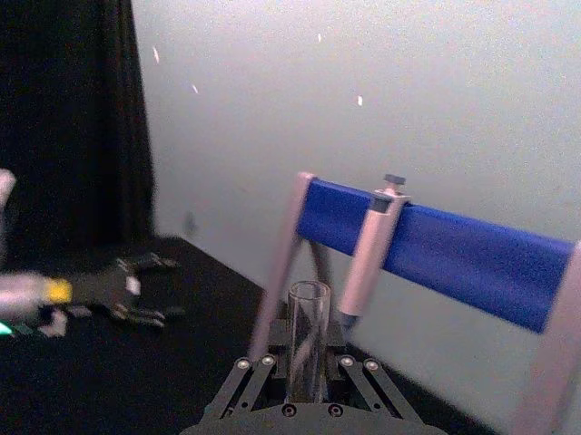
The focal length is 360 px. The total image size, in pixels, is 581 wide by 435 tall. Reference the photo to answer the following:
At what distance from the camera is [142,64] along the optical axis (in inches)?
36.64

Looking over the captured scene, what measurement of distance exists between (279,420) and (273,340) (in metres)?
0.05

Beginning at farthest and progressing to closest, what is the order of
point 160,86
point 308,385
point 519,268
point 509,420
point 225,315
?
point 160,86 > point 225,315 > point 509,420 > point 519,268 > point 308,385

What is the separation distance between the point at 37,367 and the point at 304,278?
0.40 meters

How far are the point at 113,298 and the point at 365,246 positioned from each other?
288 mm

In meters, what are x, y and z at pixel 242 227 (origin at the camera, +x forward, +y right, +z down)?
(0.735, -0.093, 0.021)

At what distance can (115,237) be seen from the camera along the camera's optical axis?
106.9 cm

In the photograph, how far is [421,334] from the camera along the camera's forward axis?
470 mm

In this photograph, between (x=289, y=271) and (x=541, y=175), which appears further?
(x=289, y=271)

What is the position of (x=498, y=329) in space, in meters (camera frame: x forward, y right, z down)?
(0.399, 0.237, 0.126)

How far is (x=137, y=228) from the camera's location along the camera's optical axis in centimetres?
104.0

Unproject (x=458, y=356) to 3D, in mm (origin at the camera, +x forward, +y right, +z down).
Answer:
(438, 210, 172)

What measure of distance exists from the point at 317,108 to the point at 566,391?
0.43 meters

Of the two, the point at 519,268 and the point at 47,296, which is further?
the point at 47,296

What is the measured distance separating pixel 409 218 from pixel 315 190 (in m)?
0.12

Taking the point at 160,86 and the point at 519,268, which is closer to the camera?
the point at 519,268

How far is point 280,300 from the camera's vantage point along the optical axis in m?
0.45

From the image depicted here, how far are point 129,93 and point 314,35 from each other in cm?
62.7

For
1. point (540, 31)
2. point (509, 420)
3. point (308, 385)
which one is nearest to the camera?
point (308, 385)

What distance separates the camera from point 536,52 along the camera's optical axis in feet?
1.08

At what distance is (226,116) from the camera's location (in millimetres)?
704

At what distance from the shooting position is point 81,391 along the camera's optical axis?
44.0cm

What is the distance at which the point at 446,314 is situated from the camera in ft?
1.45
